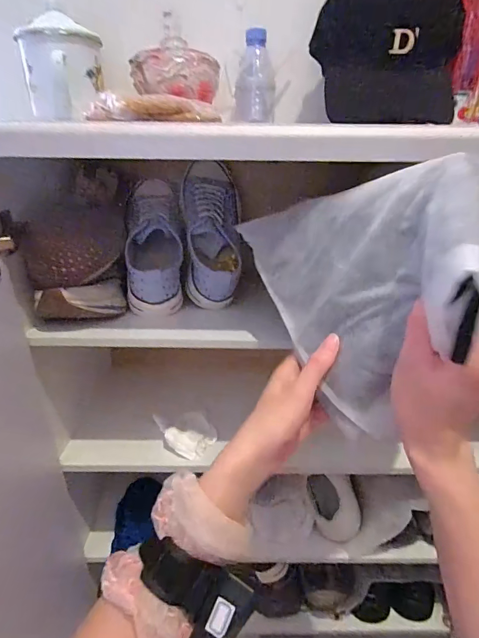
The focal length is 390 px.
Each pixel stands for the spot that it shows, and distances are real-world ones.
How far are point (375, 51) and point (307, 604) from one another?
996 mm

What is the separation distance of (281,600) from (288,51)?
3.426ft

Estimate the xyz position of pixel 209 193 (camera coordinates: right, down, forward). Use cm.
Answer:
(-4.7, -19.7, 60.4)

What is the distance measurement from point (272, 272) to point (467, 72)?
45.4 centimetres

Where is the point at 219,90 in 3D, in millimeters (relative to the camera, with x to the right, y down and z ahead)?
(-31, -359, 605)

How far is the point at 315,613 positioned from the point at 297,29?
3.633ft

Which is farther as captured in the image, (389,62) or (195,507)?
(389,62)

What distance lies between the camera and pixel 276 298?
423 millimetres

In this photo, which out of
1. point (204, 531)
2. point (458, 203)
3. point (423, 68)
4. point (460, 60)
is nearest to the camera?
point (458, 203)

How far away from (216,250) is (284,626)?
0.786 m

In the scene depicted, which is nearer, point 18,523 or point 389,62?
point 389,62

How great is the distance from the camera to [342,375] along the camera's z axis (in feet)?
1.121

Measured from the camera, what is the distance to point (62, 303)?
48.2 cm

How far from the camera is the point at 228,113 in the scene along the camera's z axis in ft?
2.052

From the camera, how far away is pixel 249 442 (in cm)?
33.0

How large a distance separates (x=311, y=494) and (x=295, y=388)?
442 mm

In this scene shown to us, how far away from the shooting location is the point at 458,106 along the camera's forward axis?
0.588 meters

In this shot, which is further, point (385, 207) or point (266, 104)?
point (266, 104)

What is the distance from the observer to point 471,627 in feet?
0.897

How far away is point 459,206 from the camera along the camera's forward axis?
24.2cm

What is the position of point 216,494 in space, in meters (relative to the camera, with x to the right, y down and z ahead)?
(-0.019, 0.146, 0.319)

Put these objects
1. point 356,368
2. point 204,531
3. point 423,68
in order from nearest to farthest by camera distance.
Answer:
1. point 204,531
2. point 356,368
3. point 423,68

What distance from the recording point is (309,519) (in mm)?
693
